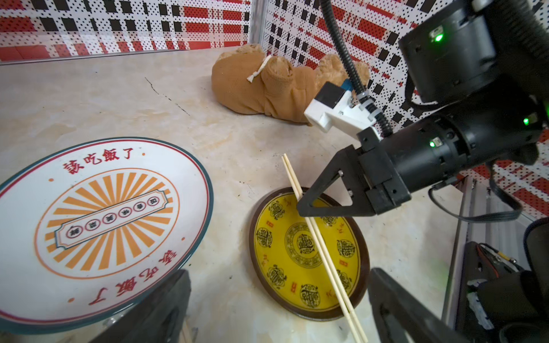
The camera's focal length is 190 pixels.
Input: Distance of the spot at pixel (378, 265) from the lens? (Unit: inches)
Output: That's 10.0 in.
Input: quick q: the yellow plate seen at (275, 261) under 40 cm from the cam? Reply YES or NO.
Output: YES.
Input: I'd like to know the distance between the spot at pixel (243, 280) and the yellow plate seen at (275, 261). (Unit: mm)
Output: About 40 mm.
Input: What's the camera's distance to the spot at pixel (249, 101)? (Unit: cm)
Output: It's 35.9 cm away.
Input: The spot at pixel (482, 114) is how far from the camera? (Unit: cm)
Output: 14.8 cm.
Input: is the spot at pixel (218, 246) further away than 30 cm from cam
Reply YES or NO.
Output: NO.
